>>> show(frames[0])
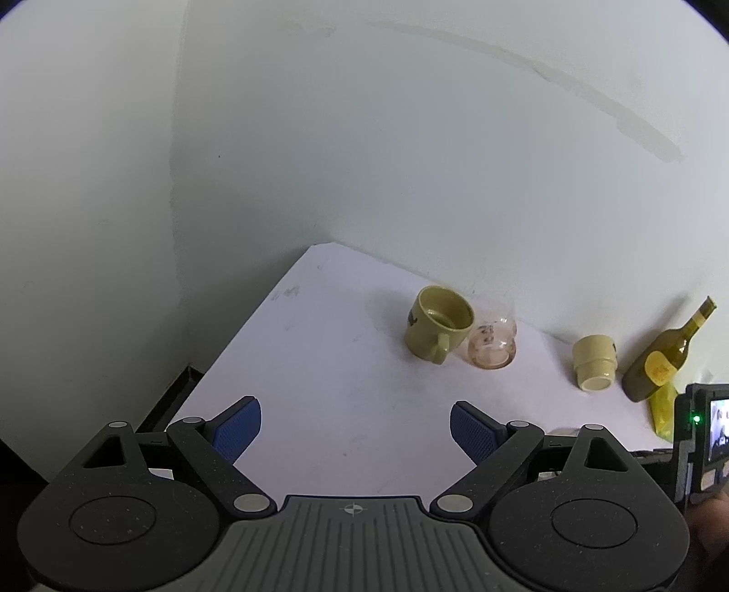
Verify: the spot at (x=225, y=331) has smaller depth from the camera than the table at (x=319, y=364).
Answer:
no
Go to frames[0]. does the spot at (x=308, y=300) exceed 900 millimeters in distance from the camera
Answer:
no
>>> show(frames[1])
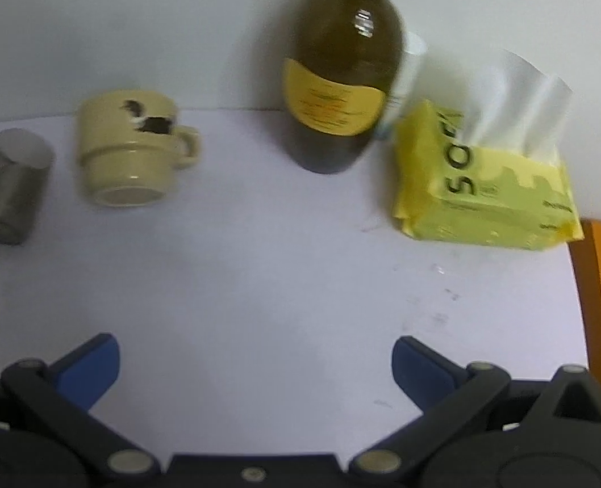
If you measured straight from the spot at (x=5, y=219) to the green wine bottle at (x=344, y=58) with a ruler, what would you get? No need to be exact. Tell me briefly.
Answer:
Looks like 283 millimeters.
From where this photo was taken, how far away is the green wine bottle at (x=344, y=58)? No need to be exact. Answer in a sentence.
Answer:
Its depth is about 251 millimeters.
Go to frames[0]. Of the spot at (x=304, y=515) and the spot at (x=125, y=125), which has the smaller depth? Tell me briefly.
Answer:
The spot at (x=304, y=515).
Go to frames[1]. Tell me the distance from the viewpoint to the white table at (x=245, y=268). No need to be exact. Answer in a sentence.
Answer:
I'd say 329 millimeters.
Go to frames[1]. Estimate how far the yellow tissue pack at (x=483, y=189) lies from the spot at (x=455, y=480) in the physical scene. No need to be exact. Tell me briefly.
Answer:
About 274 millimeters, straight-line.
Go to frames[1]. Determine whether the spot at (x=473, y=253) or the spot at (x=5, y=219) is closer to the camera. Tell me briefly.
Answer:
The spot at (x=5, y=219), by the look of it.
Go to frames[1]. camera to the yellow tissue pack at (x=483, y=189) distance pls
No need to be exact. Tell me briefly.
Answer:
Estimated at 291 millimeters.
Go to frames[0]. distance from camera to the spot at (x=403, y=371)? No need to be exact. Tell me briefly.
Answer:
Looks like 458 millimeters.
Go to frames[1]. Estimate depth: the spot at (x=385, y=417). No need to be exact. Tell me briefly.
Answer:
Somewhere near 293 millimeters.
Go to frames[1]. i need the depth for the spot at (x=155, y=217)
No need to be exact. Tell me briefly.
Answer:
336 millimeters.
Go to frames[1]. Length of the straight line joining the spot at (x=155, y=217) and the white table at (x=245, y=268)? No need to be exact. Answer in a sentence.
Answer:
It's about 88 millimeters.
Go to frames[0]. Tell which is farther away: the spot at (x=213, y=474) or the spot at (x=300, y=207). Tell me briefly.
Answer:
The spot at (x=300, y=207), by depth.
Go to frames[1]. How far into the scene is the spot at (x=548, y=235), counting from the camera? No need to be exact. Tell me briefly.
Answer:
329 millimeters from the camera.
